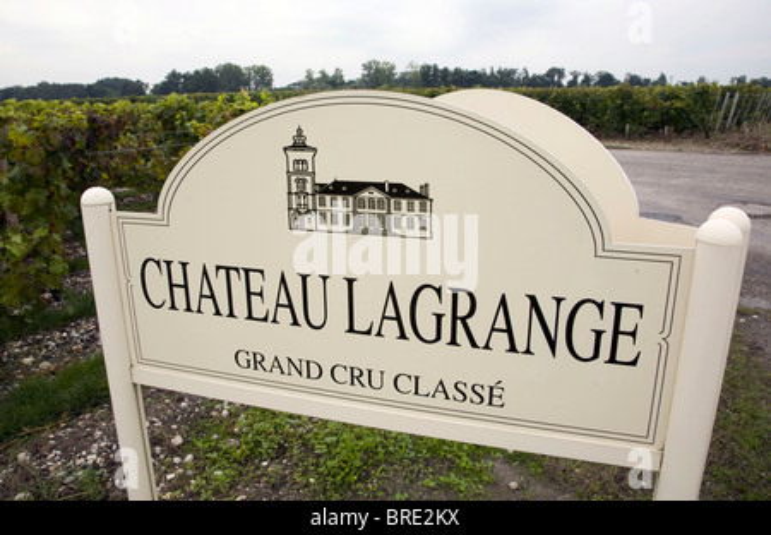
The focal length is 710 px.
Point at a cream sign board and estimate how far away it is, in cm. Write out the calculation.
Pixel: (408, 276)
Edge pixels: (89, 240), (732, 297)
Size in the image = sqrt((732 - 89)^2 + (297 - 240)^2) = 646 px
True size ≈ 150.0 cm
Depth = focal length * true size / size in the image = 710 * 150.0 / 646 = 164.9 cm
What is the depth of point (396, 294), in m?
1.660
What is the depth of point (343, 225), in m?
1.644
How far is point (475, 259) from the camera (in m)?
1.576
